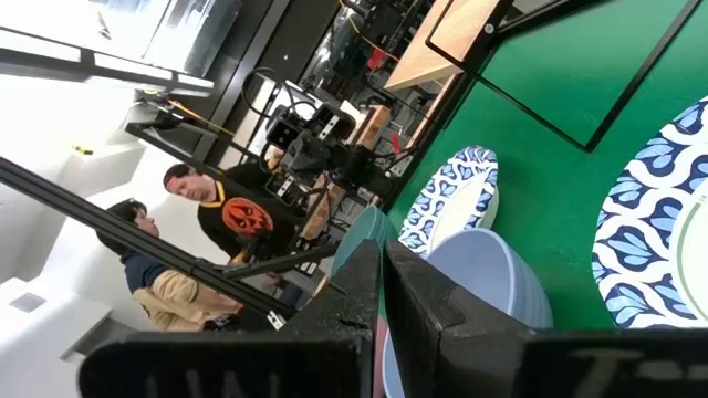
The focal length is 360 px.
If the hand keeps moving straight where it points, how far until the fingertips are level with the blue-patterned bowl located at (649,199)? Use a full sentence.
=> For the fingertips to be even with the blue-patterned bowl located at (649,199), the arm must advance 0.102 meters.
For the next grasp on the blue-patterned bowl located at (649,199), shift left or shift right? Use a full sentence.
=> Measured against the claw, the blue-patterned bowl located at (649,199) lies right.
